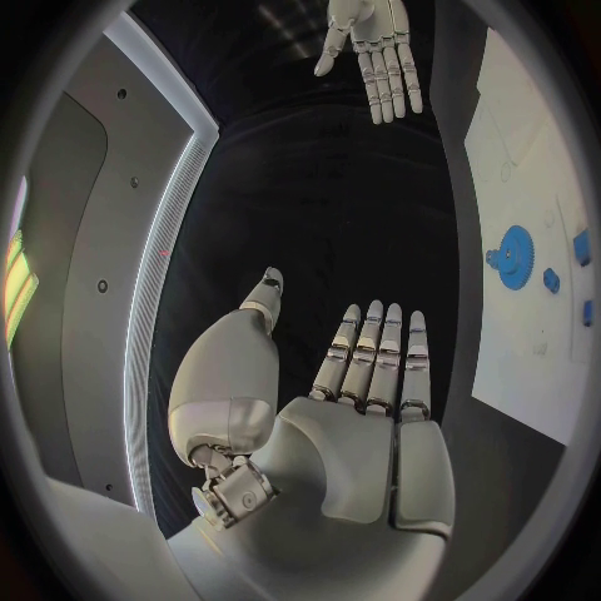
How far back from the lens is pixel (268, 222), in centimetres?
Roughly 75.8 cm.

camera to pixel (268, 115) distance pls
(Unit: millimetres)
The depth is 856 mm.

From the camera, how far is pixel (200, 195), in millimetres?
Estimated at 993 mm.

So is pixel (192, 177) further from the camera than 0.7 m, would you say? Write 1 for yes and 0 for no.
1

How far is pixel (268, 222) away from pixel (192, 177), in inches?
Around 34.2 in, point to point.

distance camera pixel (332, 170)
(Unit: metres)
Roughly 0.672 m from the viewpoint.

